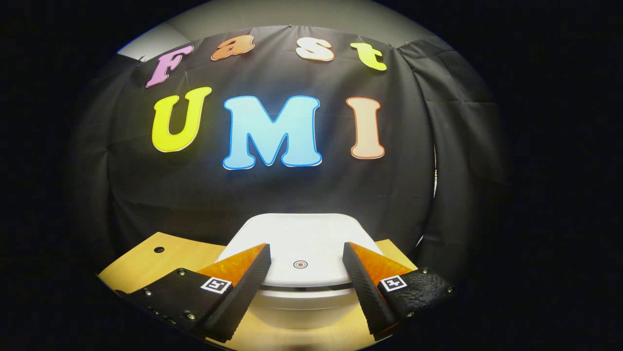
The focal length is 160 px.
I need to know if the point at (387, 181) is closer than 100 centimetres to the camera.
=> yes
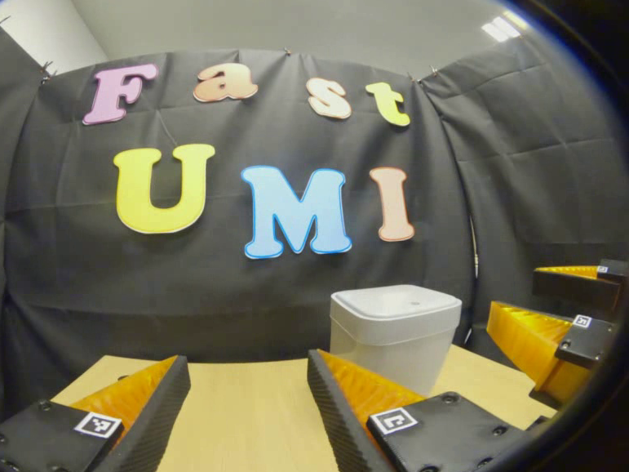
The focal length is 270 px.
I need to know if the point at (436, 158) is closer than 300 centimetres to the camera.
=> yes
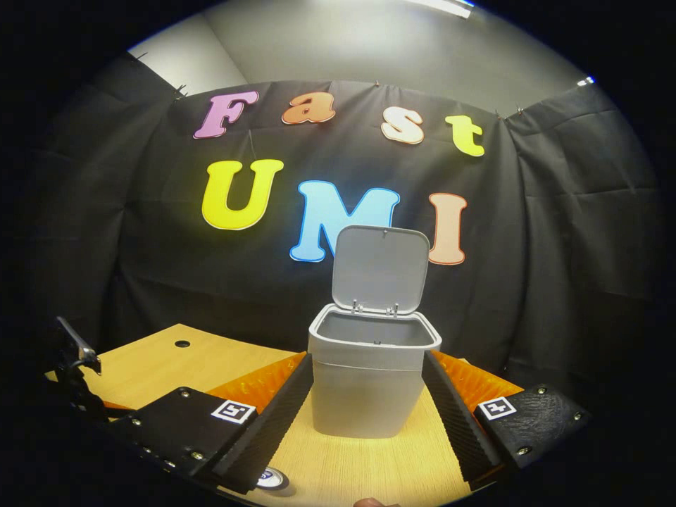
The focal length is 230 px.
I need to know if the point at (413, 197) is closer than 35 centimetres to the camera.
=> no
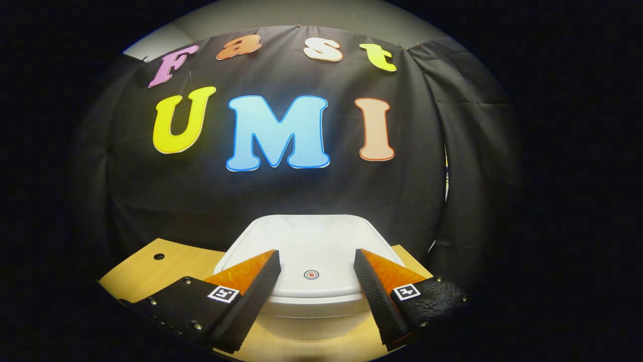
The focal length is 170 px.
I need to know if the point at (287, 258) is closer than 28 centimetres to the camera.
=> yes
